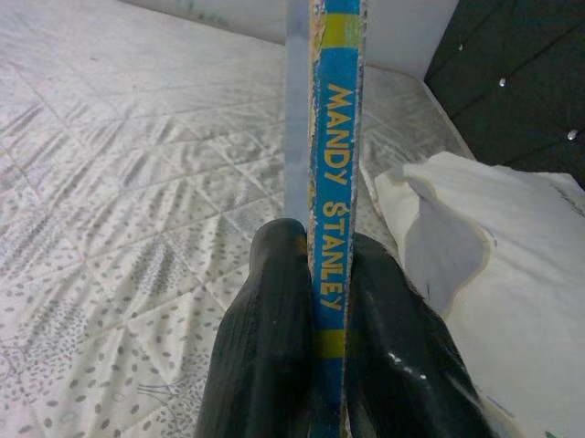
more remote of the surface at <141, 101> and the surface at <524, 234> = the surface at <141, 101>
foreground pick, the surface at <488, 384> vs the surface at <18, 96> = the surface at <488, 384>
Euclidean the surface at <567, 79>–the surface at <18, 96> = 99.7 cm
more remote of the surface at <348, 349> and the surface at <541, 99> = the surface at <541, 99>
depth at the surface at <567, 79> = 68.3 cm
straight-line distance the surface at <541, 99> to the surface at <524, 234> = 46.0 cm
